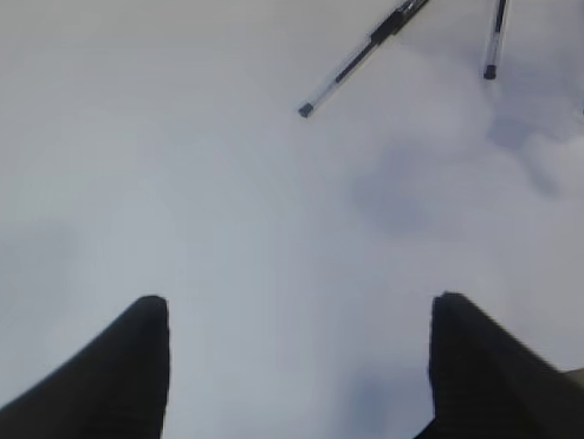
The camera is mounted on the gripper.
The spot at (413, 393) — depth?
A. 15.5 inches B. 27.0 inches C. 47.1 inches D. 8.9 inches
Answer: A
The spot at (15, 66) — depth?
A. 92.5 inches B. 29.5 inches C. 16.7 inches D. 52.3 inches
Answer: C
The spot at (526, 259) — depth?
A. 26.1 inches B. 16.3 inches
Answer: B
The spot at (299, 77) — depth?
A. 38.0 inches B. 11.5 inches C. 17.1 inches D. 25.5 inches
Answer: C
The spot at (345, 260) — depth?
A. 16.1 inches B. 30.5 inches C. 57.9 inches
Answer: A
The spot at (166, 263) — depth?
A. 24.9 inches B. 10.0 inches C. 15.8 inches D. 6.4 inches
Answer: C
